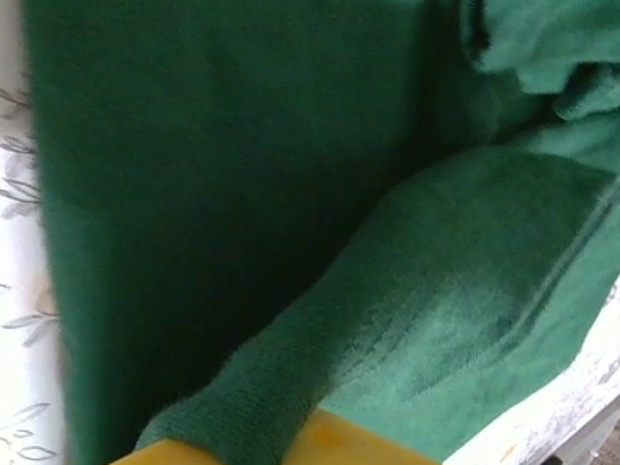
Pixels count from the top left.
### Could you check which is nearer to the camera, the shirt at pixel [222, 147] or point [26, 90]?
Point [26, 90].

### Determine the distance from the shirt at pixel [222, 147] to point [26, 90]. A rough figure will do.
4 centimetres.

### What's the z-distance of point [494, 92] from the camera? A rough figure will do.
17 centimetres.

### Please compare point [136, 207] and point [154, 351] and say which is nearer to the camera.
Point [136, 207].

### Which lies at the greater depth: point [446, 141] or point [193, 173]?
Point [446, 141].

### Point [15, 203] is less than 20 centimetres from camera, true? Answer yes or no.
Yes.

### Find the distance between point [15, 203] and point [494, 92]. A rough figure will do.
12 centimetres.

